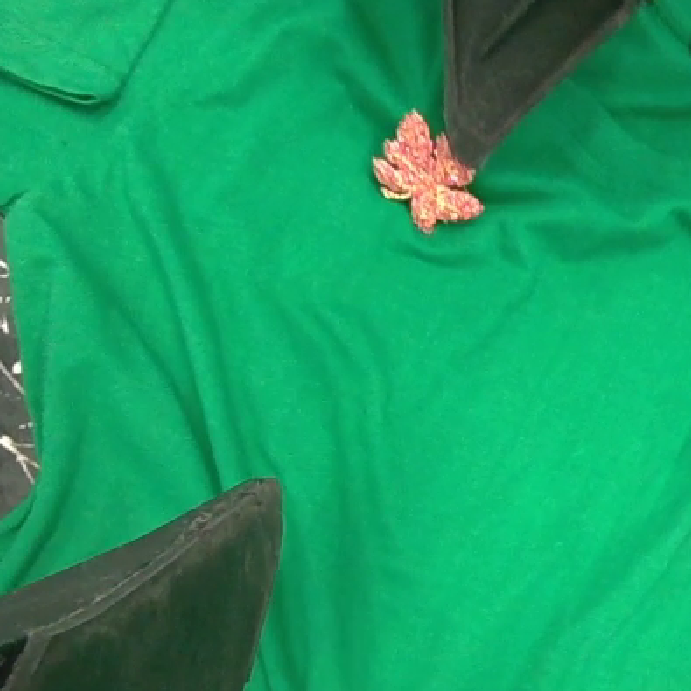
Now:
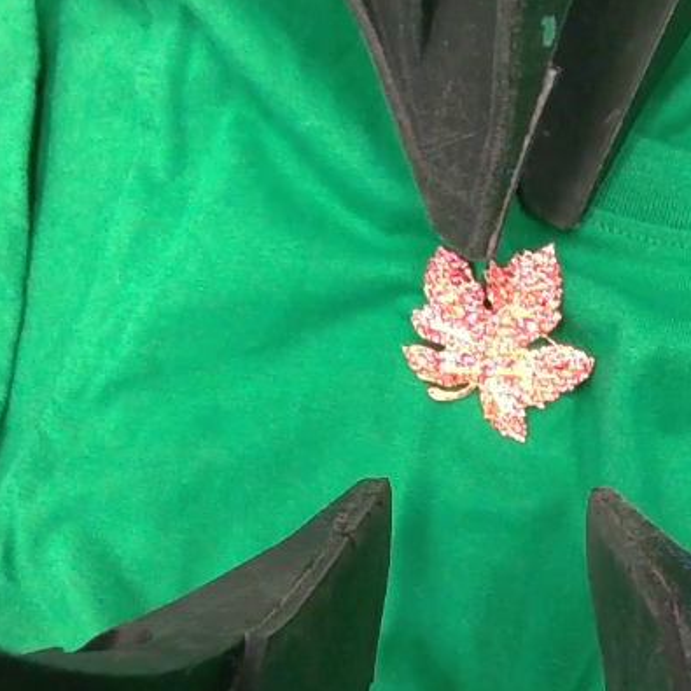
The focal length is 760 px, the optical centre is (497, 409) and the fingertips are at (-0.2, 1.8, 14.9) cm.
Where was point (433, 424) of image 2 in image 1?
[381, 207]
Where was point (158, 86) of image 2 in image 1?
out of view
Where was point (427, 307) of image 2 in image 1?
[396, 141]
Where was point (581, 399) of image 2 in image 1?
[468, 226]
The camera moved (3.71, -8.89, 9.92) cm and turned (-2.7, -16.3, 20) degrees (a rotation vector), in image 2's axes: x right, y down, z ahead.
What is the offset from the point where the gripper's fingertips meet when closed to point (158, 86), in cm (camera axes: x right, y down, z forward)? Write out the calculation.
Same point in image 1: out of view, so can't triangulate
Depth ≈ 18.5 cm
Right of the camera ≈ -8.4 cm
Down from the camera ≈ -8.0 cm
From the fingertips = (right, down, depth) - fingertips = (-8.4, -8.0, 18.5) - (-0.2, 1.8, 14.9) = (-8.2, -9.8, 3.6) cm
If I closed now, would that point be between the fingertips? no
